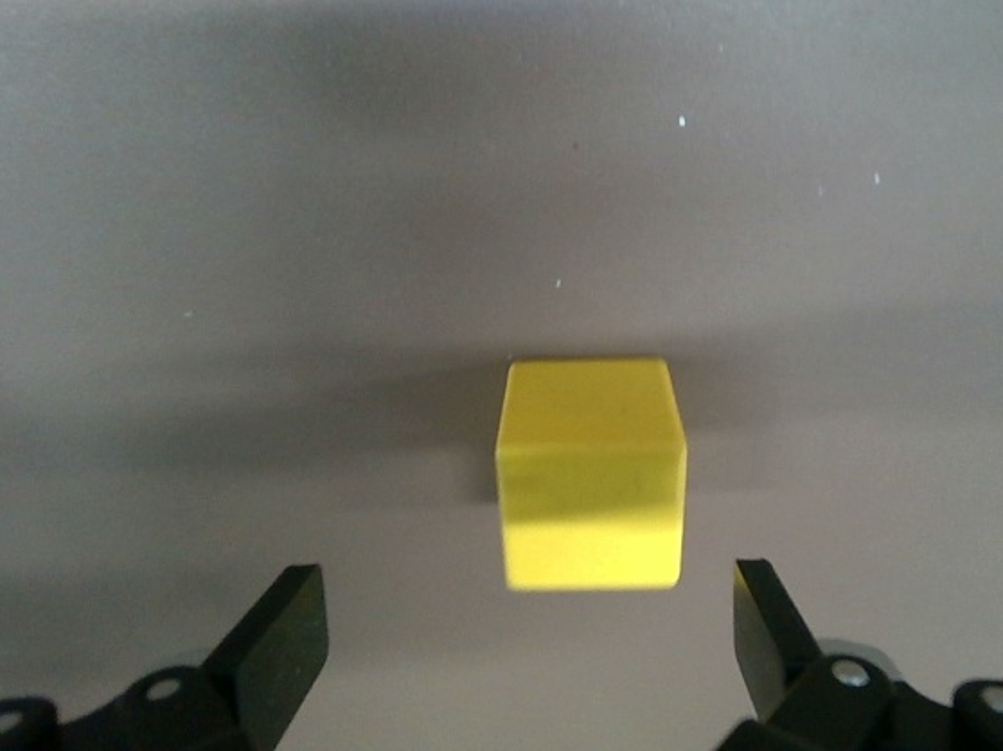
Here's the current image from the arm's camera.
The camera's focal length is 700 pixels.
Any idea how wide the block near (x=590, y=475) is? Around 2.0 inches across.
